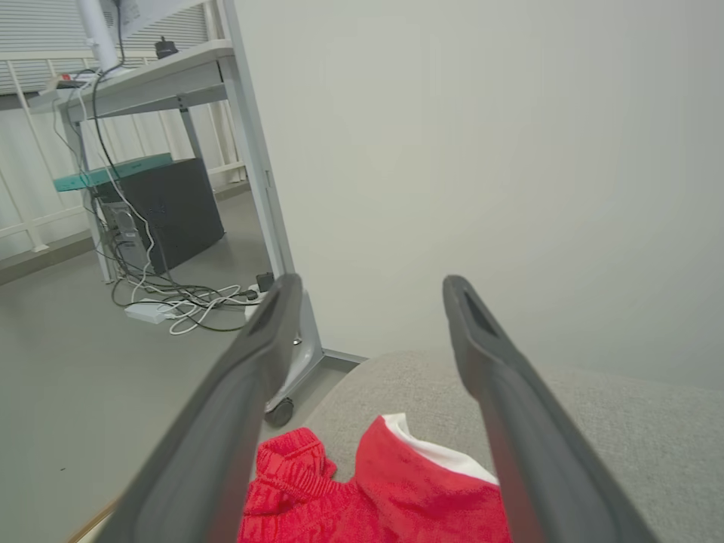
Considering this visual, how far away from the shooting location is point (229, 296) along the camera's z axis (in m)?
1.36

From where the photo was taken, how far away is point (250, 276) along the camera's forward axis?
1.53 metres

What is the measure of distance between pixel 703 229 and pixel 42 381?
156.2 cm

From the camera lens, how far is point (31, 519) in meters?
0.68

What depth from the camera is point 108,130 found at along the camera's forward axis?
2182 mm

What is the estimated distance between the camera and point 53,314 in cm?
152.7

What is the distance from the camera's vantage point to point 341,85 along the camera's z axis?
59.2cm

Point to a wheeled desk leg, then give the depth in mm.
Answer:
(259,189), 812 mm

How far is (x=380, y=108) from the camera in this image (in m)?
0.58

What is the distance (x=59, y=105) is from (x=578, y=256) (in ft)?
5.48

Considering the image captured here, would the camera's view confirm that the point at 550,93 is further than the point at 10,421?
No

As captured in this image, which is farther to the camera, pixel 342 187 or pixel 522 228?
pixel 342 187

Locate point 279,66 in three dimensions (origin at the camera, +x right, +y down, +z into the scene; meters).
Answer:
(-0.143, -0.356, 0.632)

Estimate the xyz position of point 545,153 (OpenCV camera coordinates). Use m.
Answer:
(0.253, -0.163, 0.488)

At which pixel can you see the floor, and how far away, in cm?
(12,392), 107.2 cm

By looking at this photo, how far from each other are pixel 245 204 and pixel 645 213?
2686mm

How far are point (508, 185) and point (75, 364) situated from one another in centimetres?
131.8

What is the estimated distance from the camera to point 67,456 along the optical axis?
814mm

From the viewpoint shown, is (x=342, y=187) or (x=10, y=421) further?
(x=10, y=421)
